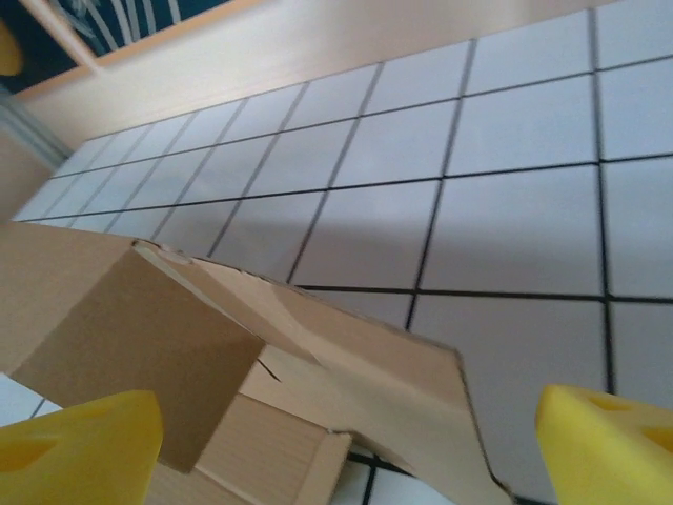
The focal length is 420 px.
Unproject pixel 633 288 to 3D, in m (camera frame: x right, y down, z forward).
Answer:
(0.147, 0.016, 0.204)

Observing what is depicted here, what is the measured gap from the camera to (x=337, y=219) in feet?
1.08

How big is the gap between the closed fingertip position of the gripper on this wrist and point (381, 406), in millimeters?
32

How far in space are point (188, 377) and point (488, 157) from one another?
0.852ft

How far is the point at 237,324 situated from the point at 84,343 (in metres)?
0.04

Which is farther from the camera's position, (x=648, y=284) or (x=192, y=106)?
(x=192, y=106)

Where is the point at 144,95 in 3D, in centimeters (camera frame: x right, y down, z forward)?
(-28.9, -24.3, 62.1)

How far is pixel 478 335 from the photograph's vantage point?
0.22m

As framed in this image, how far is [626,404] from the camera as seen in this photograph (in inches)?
3.06

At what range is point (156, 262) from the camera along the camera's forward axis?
0.12 m

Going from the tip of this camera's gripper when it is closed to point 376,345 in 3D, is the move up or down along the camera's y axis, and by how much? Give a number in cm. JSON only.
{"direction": "up", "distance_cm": 1.7}

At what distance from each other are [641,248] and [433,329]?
0.378 feet

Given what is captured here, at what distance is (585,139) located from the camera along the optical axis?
0.27 metres

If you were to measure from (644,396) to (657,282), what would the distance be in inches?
2.33

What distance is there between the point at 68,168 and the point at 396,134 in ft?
2.02

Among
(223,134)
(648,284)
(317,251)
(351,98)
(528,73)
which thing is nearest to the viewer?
(648,284)

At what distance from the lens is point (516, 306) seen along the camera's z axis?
0.732 feet

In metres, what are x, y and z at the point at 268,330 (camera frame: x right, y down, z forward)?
(-0.020, 0.022, 0.124)

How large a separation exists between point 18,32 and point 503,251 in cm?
73.6

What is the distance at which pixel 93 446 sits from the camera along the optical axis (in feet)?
0.23

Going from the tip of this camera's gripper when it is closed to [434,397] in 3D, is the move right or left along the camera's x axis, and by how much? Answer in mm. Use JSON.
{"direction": "right", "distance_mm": 18}

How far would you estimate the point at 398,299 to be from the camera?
0.26 m

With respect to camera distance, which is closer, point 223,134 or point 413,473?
point 413,473

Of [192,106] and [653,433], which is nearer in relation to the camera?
[653,433]

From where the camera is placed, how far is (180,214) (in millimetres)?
442

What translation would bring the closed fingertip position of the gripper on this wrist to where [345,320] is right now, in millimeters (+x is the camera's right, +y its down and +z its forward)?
(0, -22, -13)

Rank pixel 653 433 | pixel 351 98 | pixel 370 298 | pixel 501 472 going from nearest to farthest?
pixel 653 433
pixel 501 472
pixel 370 298
pixel 351 98
